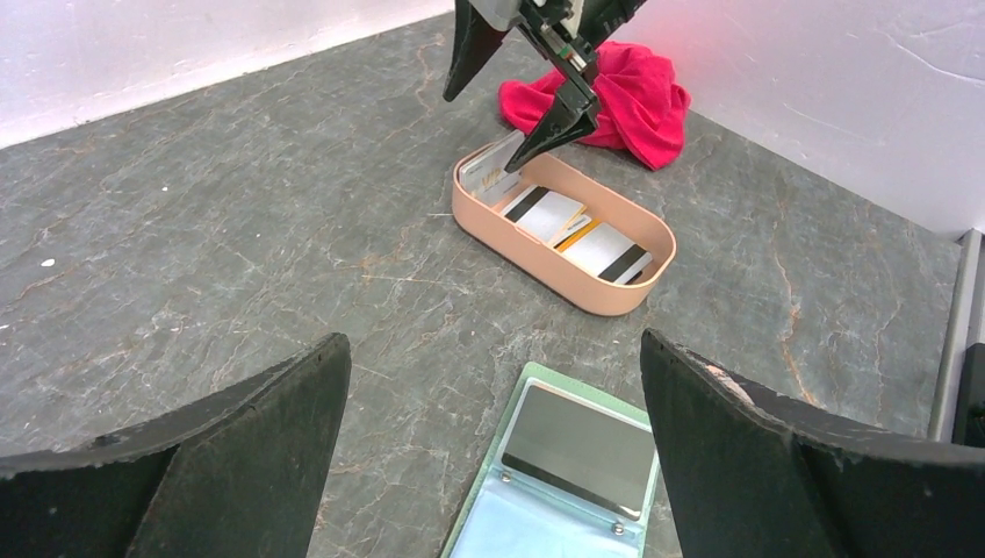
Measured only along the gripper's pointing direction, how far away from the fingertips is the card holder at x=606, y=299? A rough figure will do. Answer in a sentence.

The approach depth from the fingertips to the card holder at x=606, y=299 is about 0.15m.

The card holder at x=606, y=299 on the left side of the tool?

Nope.

